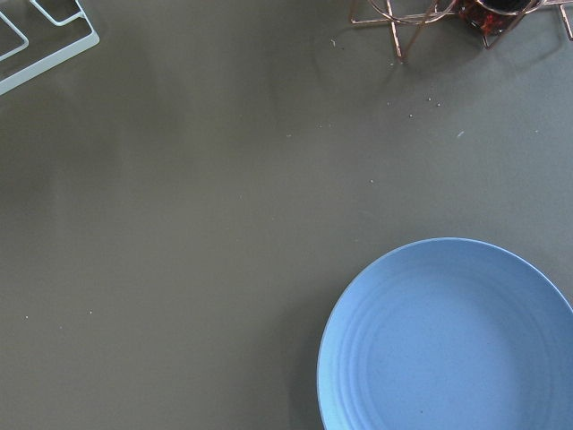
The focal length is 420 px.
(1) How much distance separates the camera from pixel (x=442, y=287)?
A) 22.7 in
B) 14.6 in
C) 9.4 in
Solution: B
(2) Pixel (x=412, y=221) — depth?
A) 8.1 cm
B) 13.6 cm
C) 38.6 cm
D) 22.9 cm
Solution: C
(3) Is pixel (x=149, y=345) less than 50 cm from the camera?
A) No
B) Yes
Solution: B
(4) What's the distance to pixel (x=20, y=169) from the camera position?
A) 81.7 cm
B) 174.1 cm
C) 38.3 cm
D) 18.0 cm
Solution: C
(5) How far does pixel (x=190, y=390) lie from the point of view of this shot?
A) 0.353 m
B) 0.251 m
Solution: A
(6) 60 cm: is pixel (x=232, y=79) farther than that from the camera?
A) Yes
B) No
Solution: B
